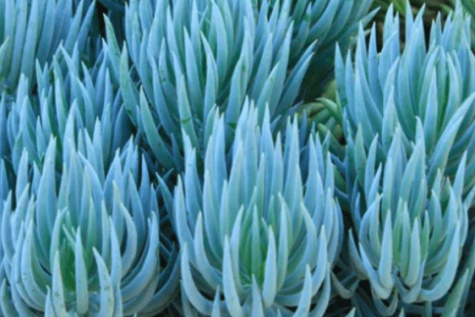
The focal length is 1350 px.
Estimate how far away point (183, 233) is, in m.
0.884
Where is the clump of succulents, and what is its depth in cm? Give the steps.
Position in the image: (202, 59)
Endpoints: (122, 91), (290, 24)
Apparent size = √((290 - 122)² + (91 - 24)²) = 181 px
Real size ≈ 13.0 cm
Distance from the camera = focal length · real size / apparent size = 1350 · 13.0 / 181 = 97.0 cm
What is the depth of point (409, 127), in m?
0.957
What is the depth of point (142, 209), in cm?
92.6
